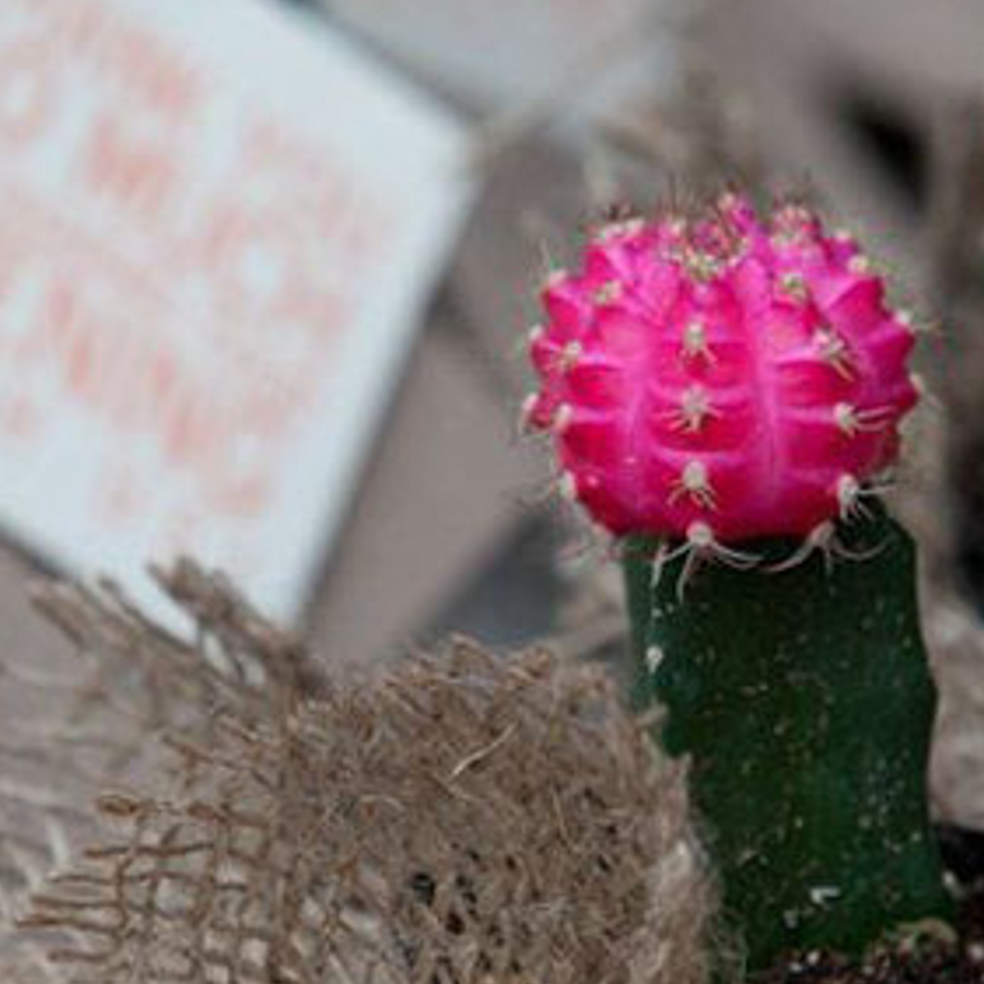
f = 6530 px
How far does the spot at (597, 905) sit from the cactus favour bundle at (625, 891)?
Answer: ~0.3 centimeters.
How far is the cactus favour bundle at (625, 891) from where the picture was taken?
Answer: ~62.0 centimeters.
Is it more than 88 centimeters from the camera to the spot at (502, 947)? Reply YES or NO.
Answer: NO.
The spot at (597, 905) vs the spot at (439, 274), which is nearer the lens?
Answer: The spot at (597, 905).
